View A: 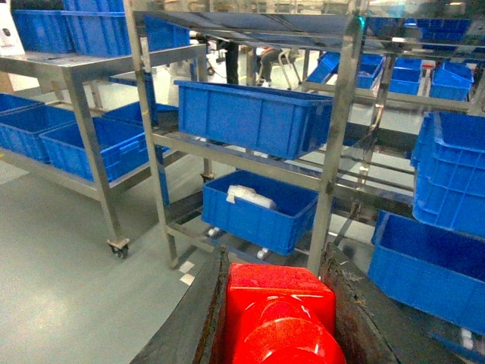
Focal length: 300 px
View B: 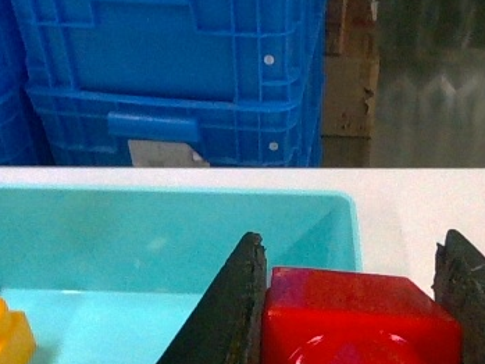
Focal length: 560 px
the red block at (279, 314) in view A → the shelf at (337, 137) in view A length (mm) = 718
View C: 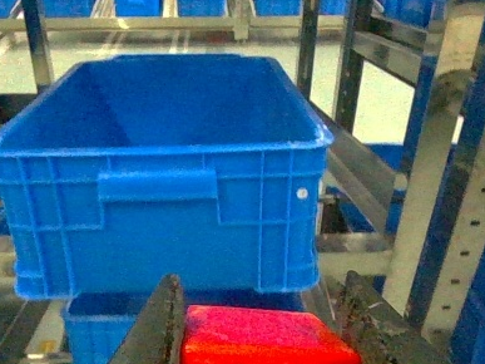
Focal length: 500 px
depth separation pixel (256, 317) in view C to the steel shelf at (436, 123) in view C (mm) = 450
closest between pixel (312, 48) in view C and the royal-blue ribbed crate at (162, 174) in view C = royal-blue ribbed crate at (162, 174) in view C
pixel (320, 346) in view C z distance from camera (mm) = 84
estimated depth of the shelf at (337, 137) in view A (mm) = 742
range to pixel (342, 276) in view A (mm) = 79
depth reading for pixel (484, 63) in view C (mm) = 581
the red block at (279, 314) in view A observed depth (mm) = 75
